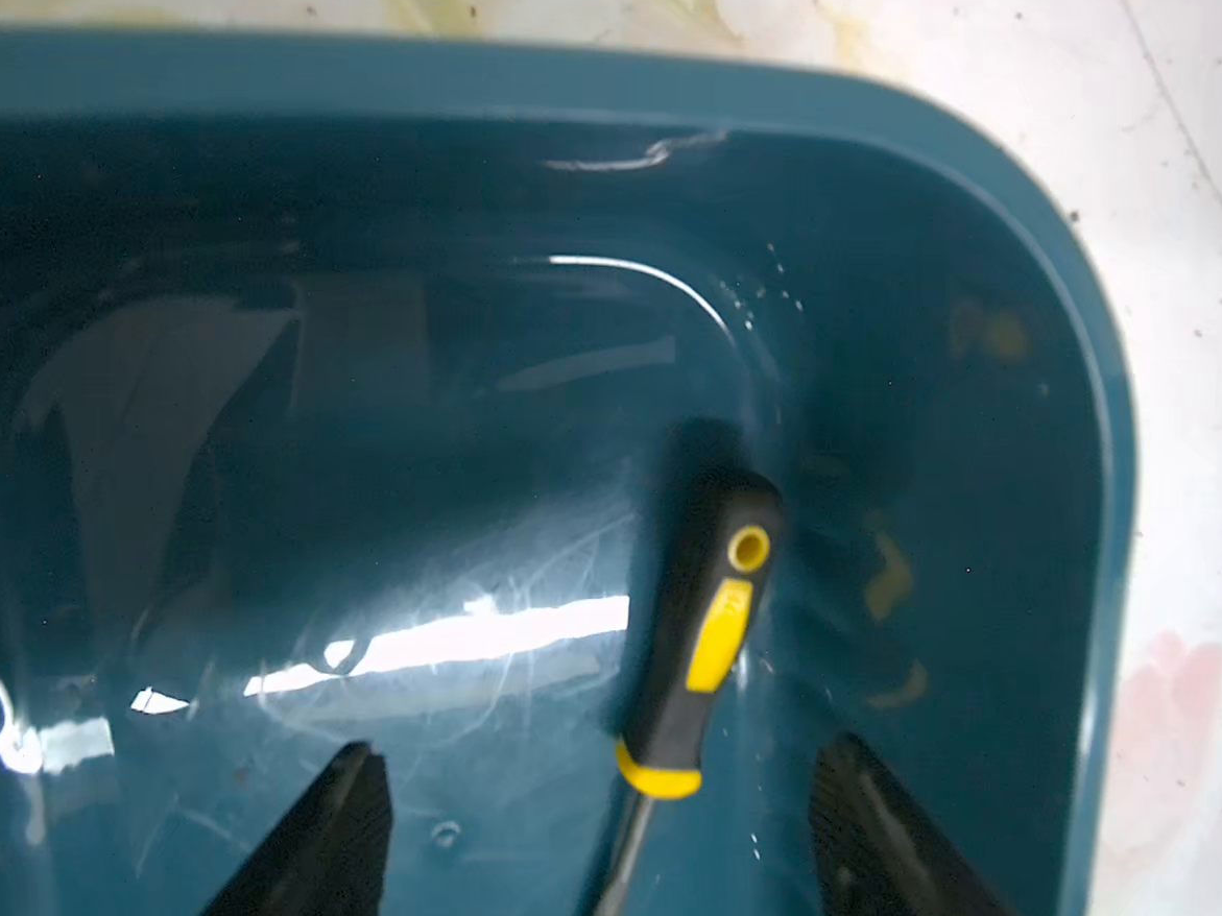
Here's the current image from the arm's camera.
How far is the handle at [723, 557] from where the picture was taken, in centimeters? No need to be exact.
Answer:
13 centimeters
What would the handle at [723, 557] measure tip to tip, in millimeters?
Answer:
63 millimeters
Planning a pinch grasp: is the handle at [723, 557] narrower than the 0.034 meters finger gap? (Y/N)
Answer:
Y
